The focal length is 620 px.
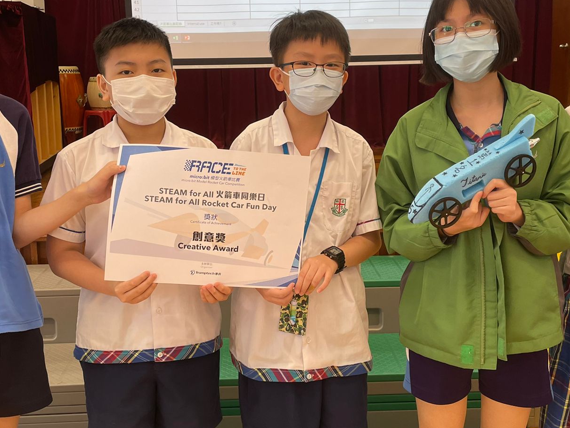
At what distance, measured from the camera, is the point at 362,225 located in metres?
1.46

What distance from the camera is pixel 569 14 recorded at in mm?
7305

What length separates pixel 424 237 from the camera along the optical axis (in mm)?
1309

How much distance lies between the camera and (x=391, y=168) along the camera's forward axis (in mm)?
1433

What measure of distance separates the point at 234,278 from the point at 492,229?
57 centimetres

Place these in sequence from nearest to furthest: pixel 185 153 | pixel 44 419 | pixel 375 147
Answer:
1. pixel 185 153
2. pixel 44 419
3. pixel 375 147

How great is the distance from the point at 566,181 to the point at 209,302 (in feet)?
2.73

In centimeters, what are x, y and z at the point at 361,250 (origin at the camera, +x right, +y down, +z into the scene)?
(17, 8, 141)

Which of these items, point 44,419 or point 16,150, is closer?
point 16,150

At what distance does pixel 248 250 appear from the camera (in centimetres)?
130

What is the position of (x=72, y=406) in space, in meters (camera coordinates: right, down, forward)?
(-0.71, 0.64, 2.08)

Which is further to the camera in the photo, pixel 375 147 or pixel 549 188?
pixel 375 147

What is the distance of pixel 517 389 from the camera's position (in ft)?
4.54

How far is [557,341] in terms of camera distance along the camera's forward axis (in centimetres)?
137

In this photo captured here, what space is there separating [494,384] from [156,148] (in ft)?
2.97

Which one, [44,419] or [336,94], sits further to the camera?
[44,419]

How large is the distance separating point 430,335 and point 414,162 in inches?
15.1

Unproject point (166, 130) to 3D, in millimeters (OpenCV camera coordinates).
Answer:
(-278, -196, 1452)

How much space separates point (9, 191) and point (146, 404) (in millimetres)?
560

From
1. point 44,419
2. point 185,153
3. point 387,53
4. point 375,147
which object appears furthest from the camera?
point 375,147

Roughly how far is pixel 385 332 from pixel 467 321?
1110 mm

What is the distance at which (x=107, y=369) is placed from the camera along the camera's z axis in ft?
4.64

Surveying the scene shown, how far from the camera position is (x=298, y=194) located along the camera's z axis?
4.27 ft
